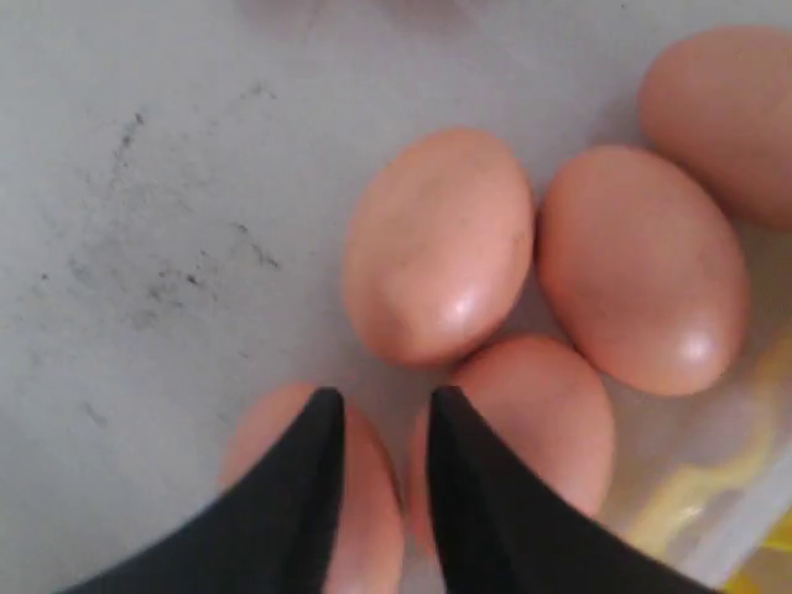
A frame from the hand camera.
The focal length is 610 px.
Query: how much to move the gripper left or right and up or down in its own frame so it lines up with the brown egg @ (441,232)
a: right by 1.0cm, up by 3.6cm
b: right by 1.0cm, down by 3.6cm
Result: a
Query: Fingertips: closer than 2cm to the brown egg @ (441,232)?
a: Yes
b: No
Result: b
